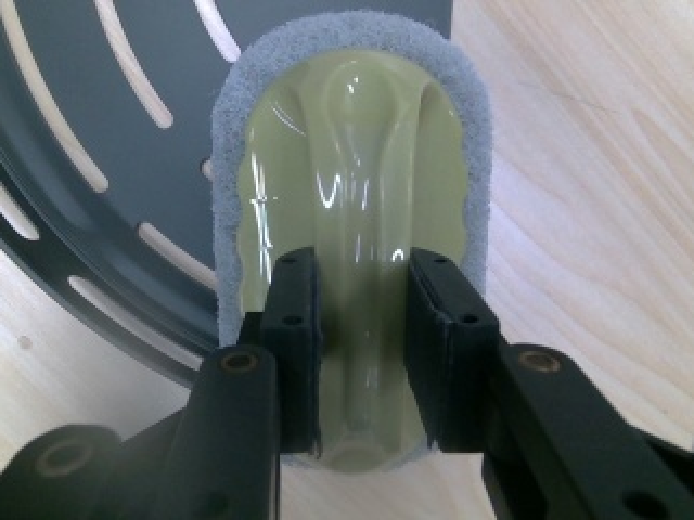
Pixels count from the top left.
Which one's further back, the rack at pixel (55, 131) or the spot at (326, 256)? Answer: The rack at pixel (55, 131)
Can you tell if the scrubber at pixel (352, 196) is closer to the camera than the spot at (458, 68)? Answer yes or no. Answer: Yes
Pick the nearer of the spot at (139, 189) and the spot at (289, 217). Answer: The spot at (289, 217)
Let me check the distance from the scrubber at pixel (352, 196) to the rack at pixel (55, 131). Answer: 16.7 cm
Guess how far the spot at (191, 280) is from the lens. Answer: 20.8 cm
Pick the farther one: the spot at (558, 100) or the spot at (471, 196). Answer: The spot at (558, 100)
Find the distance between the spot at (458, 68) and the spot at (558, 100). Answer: 10.9 cm
